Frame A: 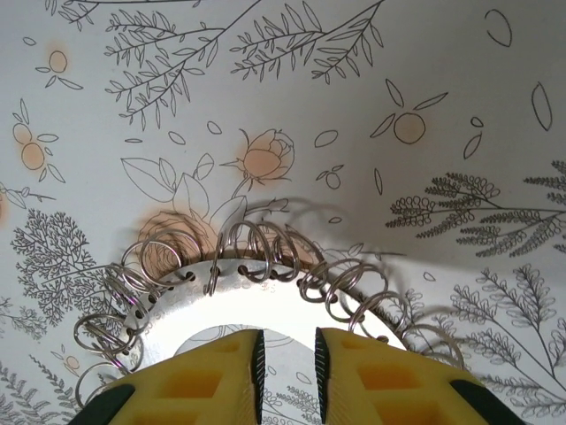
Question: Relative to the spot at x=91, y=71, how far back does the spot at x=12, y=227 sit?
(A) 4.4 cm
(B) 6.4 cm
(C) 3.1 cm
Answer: C

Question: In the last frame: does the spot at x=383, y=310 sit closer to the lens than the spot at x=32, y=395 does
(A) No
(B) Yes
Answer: B

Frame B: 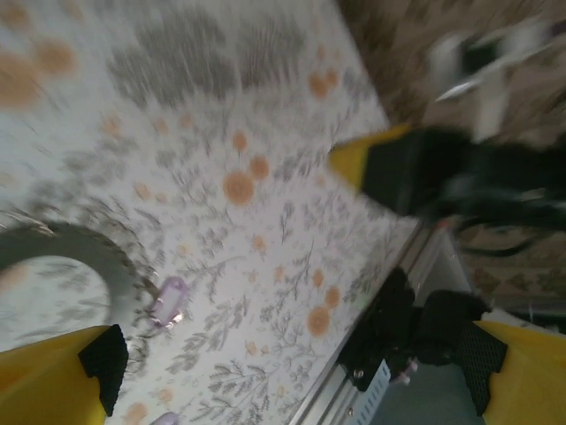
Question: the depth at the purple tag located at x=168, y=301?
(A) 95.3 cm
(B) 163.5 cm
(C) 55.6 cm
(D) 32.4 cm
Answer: D

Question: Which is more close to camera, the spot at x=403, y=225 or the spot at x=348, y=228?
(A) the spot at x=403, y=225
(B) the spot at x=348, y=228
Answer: B

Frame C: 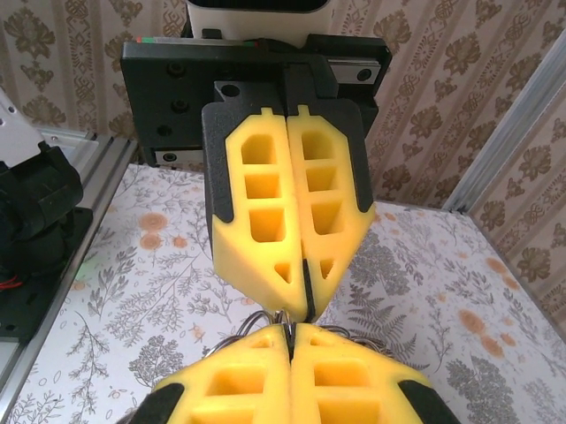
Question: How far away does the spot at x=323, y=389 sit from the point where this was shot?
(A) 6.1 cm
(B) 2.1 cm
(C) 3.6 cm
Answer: A

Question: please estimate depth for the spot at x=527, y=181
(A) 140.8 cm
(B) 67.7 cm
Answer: B

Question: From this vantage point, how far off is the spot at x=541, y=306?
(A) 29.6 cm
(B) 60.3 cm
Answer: B

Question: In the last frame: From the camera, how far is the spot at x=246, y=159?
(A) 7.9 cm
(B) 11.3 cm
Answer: B

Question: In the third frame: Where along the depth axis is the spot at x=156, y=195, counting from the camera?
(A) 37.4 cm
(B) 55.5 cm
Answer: B

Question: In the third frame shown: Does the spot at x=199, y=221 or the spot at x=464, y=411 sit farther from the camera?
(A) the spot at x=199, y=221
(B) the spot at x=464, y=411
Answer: A

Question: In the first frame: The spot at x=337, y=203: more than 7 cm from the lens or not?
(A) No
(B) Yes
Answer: B

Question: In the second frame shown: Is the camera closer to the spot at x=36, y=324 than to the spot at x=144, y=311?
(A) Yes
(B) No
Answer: A

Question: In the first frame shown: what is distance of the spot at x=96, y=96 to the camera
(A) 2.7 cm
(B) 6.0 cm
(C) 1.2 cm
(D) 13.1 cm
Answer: D

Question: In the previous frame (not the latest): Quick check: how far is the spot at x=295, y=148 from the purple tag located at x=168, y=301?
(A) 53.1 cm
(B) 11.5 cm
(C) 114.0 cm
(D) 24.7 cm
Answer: D

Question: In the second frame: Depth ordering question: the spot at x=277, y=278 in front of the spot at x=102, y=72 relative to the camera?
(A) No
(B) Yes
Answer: A

